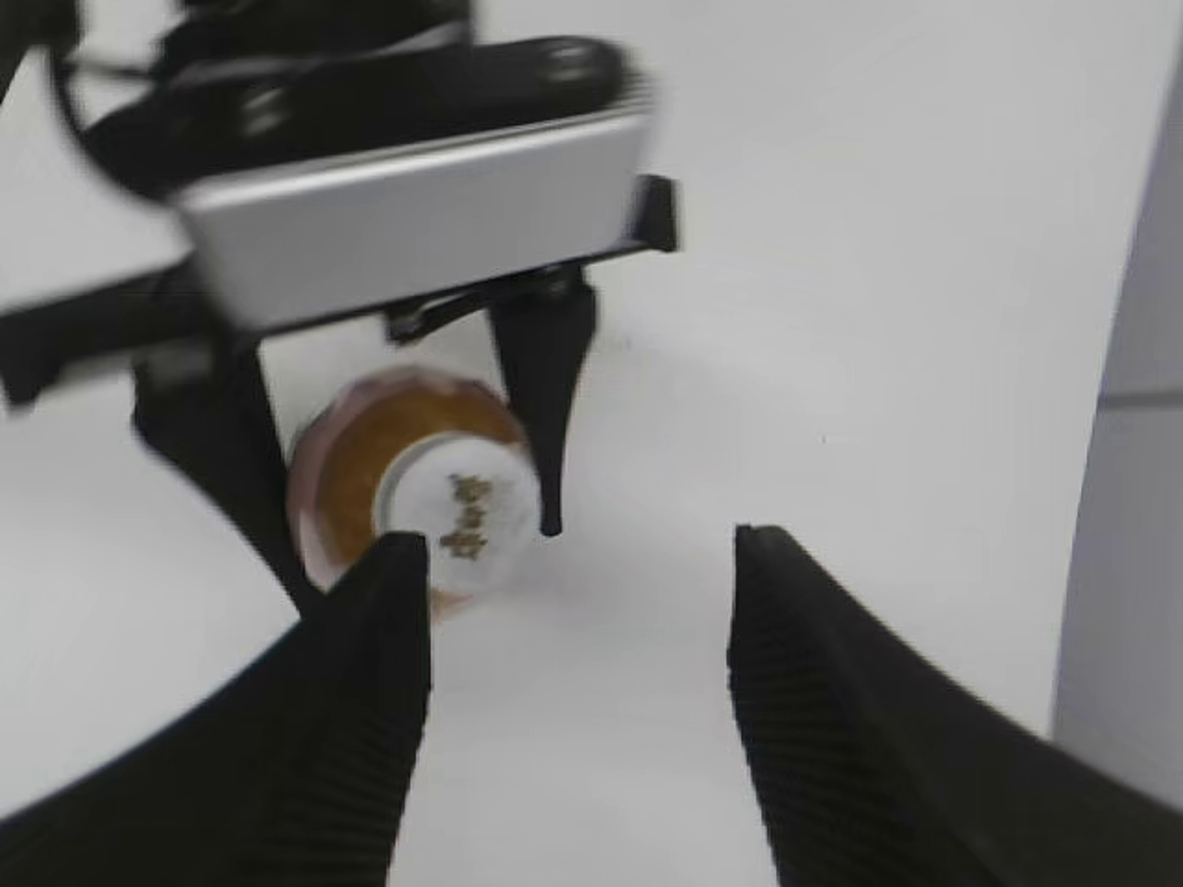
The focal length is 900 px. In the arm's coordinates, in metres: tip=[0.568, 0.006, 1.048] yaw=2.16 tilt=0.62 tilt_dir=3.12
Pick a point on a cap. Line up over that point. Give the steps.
Cap: pixel (464, 516)
Where the gripper would land: (462, 562)
Error right in the image ≈ 0.001 m
Error up in the image ≈ 0.008 m
Image right, in the arm's axes = (cos(yaw), sin(yaw)) = (cos(2.16), sin(2.16)) = (-0.556, 0.831)
Image up, in the arm's axes = (-sin(yaw), cos(yaw)) = (-0.831, -0.556)
Move = error right × image right + error up × image up = 0.001 × (-0.556, 0.831) + 0.008 × (-0.831, -0.556) = (-0.007, -0.004) m
Target = tip + move = (0.568, 0.006) + (-0.007, -0.004) = (0.561, 0.002) m
Length of the move = √((-0.007)² + (-0.004)²) = 0.008 m
Lined up to begin with (within 0.02 m)? 0.008 < 0.02, so yes
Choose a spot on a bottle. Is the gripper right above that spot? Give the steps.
Bottle: pixel (361, 464)
Where the gripper would land: (462, 562)
Error right in the image ≈ -0.012 m
Error up in the image ≈ 0.019 m
Image right, in the arm's axes = (cos(yaw), sin(yaw)) = (cos(2.16), sin(2.16)) = (-0.556, 0.831)
Image up, in the arm's axes = (-sin(yaw), cos(yaw)) = (-0.831, -0.556)
Move = error right × image right + error up × image up = -0.012 × (-0.556, 0.831) + 0.019 × (-0.831, -0.556) = (-0.009, -0.021) m
Target = tip + move = (0.568, 0.006) + (-0.009, -0.021) = (0.559, -0.015) m
Length of the move = √((-0.009)² + (-0.021)²) = 0.023 m
Lined up (within 0.02 m)? 0.023 ≥ 0.02, so no
